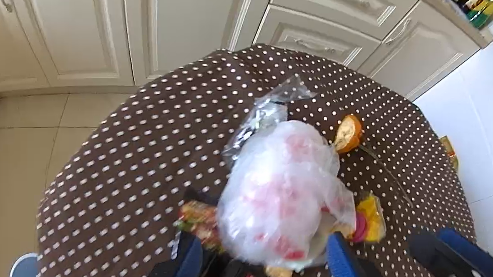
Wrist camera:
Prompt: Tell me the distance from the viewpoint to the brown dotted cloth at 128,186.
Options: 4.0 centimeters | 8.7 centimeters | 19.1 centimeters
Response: 19.1 centimeters

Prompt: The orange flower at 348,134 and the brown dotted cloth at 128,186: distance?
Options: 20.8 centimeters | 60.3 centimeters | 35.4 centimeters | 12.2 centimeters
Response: 20.8 centimeters

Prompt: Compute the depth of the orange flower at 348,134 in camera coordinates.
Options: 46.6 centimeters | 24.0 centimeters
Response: 24.0 centimeters

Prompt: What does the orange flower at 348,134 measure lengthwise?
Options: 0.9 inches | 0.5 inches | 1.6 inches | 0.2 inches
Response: 1.6 inches

